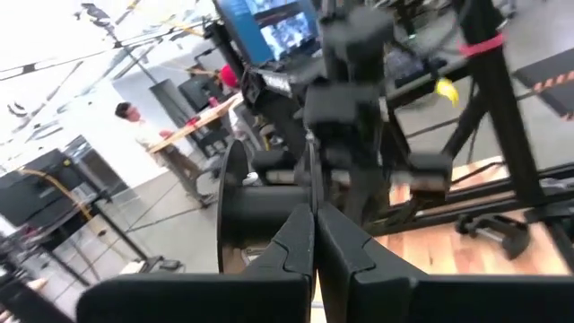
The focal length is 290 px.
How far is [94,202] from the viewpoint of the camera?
250.3cm

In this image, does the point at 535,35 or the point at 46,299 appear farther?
the point at 535,35

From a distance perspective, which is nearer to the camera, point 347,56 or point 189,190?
point 347,56

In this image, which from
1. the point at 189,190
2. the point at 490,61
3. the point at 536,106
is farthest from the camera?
the point at 189,190

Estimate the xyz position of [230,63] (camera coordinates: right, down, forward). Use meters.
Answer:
(-0.210, -0.363, 1.045)

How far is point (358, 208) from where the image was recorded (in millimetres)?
247

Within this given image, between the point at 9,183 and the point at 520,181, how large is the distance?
2974mm

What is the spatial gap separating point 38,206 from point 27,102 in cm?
249.2

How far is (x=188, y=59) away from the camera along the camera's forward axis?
4577 millimetres

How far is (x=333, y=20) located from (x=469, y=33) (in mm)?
251

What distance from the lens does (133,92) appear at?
4393 millimetres

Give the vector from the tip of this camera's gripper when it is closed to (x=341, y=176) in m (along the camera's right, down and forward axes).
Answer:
(0.038, -0.008, 0.161)

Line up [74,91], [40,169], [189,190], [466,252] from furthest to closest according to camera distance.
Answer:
[74,91] → [189,190] → [40,169] → [466,252]

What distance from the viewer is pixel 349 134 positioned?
0.856 feet

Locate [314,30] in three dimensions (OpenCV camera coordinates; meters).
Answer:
(0.112, -0.594, 1.291)

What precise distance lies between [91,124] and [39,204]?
2445mm

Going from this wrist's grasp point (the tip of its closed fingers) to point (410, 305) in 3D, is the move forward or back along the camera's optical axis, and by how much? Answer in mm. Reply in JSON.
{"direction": "back", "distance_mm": 70}

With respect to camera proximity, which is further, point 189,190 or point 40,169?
point 189,190

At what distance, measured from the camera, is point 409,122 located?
8.778 ft

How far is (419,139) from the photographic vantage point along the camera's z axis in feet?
7.624

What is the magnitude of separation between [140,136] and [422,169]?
3647 millimetres

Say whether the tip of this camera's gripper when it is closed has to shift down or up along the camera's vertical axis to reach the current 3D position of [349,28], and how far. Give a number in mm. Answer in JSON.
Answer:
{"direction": "up", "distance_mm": 144}

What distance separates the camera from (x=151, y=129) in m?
3.401

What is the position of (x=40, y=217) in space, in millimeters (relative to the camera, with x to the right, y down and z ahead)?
(-1933, 416, 2234)

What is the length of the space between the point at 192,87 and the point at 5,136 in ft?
8.122

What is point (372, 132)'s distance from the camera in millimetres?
257

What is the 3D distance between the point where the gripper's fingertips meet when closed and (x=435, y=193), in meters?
0.197
